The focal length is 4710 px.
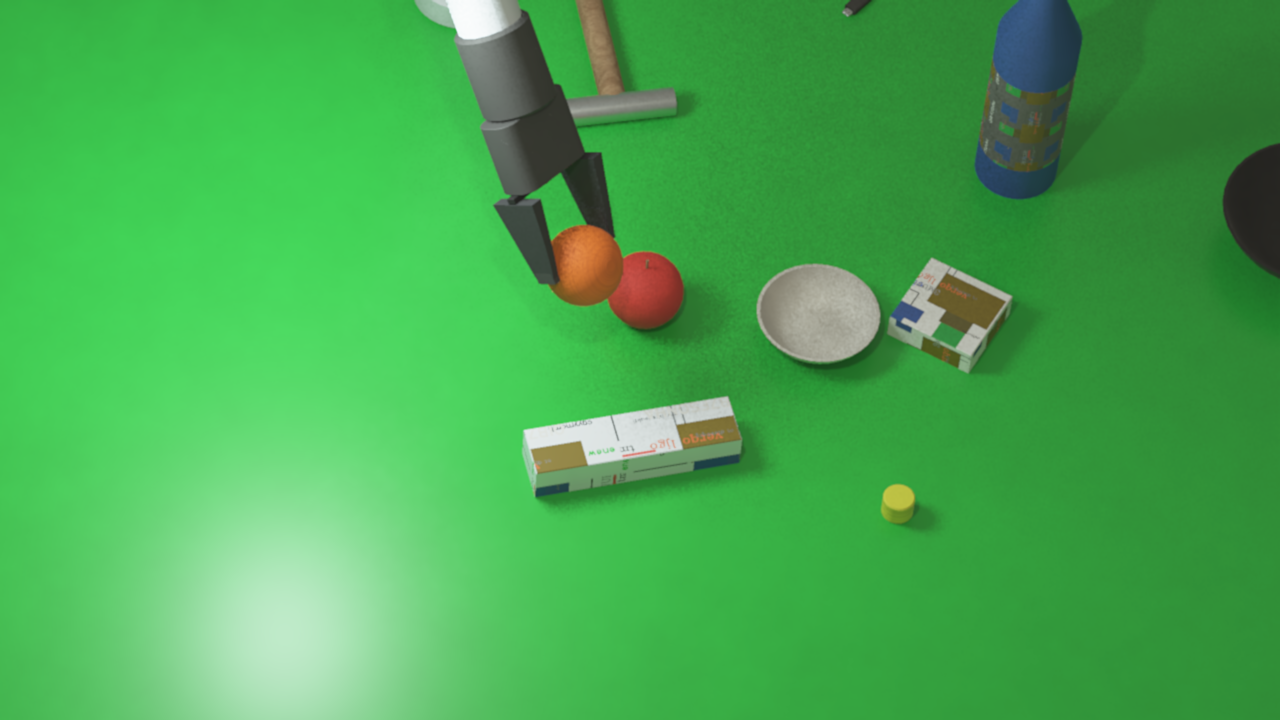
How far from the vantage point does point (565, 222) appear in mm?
4278

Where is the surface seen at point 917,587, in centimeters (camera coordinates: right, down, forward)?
(23.9, 19.6, 405.4)

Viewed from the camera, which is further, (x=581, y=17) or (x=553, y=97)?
(x=581, y=17)

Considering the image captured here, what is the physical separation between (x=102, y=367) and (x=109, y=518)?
0.16 meters

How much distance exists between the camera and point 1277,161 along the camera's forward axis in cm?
432.6

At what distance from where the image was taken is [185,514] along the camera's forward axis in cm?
406.0

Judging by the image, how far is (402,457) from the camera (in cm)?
410.9

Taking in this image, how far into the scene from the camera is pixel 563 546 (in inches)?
159.87

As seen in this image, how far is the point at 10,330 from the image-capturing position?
13.681ft

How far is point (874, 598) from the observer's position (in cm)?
404.5

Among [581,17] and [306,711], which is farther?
[581,17]

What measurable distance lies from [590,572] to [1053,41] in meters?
0.63

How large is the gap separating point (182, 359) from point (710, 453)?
1.562 ft

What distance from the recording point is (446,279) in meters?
4.23

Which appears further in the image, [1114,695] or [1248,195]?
[1248,195]

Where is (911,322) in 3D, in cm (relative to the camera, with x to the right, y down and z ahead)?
(24.2, -3.3, 419.5)

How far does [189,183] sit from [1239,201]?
0.96 meters
